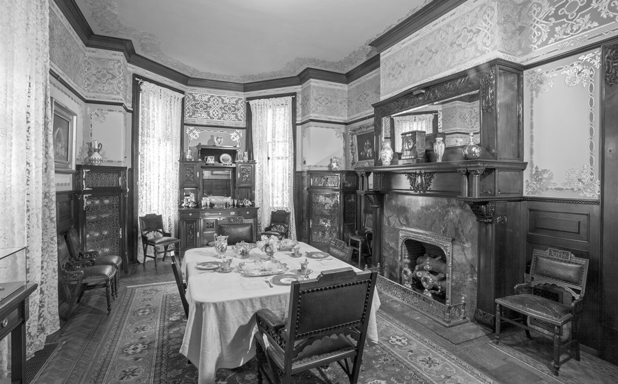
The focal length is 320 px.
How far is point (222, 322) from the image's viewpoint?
246 cm

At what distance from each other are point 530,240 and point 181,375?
3.90m

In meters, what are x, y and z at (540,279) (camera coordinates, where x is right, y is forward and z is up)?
(2.49, 3.47, -0.95)

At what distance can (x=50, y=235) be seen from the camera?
343 cm

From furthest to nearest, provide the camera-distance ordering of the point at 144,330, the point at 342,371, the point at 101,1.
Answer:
1. the point at 101,1
2. the point at 144,330
3. the point at 342,371

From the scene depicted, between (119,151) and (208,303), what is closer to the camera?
(208,303)

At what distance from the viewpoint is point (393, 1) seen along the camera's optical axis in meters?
4.58

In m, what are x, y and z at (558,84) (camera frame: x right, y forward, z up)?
(2.67, 3.45, 1.15)

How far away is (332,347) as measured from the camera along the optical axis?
2.31 meters

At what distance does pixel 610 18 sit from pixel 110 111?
7150 millimetres

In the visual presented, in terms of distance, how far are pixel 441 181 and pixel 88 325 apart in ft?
15.2

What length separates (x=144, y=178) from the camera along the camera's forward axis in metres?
6.74

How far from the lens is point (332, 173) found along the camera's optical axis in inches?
285

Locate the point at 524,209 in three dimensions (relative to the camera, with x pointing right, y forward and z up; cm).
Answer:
(252, 376, -20)

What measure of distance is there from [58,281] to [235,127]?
5.07m

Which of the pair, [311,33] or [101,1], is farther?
[311,33]

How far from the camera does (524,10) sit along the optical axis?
3795 millimetres

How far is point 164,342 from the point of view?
332cm

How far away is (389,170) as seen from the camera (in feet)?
16.2

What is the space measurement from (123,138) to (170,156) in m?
1.17

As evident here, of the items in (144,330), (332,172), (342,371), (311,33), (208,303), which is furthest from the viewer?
(332,172)

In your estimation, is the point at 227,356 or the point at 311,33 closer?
the point at 227,356

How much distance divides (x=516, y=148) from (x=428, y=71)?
1644mm
